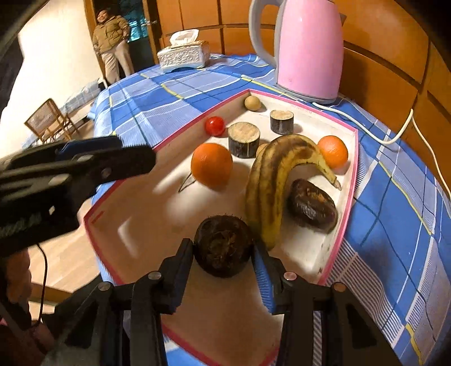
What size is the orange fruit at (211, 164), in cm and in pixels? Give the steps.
Physical span ~ 3.9 cm
Opposite edges: (206, 186), (216, 143)
Span in the image = sqrt((216 - 206)**2 + (186 - 143)**2) = 44 px
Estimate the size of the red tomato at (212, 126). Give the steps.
Physical span ~ 2.6 cm
Opposite edges: (204, 126), (225, 126)
Span in the image = 225 - 204 = 21 px
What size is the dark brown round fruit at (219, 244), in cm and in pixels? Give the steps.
Physical span ~ 3.7 cm
Opposite edges: (194, 241), (251, 250)
Span in the image = sqrt((251 - 194)**2 + (250 - 241)**2) = 58 px
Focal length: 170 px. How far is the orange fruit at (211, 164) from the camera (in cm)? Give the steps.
Depth = focal length * physical span / span in the image = 170 * 3.9 / 44 = 15.1 cm
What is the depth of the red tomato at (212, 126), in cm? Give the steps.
Depth = focal length * physical span / span in the image = 170 * 2.6 / 21 = 21.0 cm
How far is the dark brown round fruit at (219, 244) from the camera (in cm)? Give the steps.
Depth = focal length * physical span / span in the image = 170 * 3.7 / 58 = 10.8 cm
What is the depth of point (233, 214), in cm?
15.3
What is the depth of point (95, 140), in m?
0.109
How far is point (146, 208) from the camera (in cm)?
16.2
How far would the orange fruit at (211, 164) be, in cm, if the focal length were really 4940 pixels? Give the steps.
Depth = focal length * physical span / span in the image = 4940 * 3.9 / 44 = 437.9 cm
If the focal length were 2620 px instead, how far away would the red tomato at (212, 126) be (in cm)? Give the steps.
Depth = focal length * physical span / span in the image = 2620 * 2.6 / 21 = 324.4 cm
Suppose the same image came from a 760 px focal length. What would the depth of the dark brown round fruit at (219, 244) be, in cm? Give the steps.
Depth = focal length * physical span / span in the image = 760 * 3.7 / 58 = 48.5 cm
